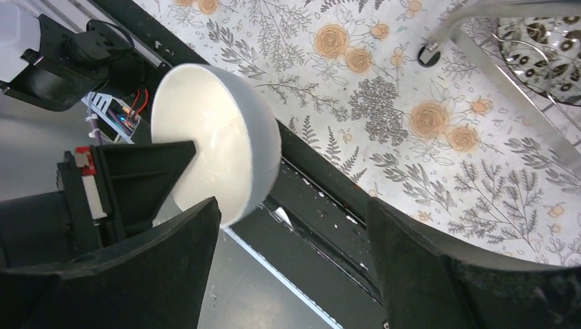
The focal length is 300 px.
<question>For alignment with the gripper, which side of the frame should the white bowl near column 210, row 111 be shifted toward?</question>
<answer>right</answer>
<question>hand left of the floral cloth near column 416, row 128?</question>
<answer>yes</answer>
<question>Advancing 10in: do the gripper fingertips pass the floral cloth near column 416, row 128?</question>
<answer>yes</answer>
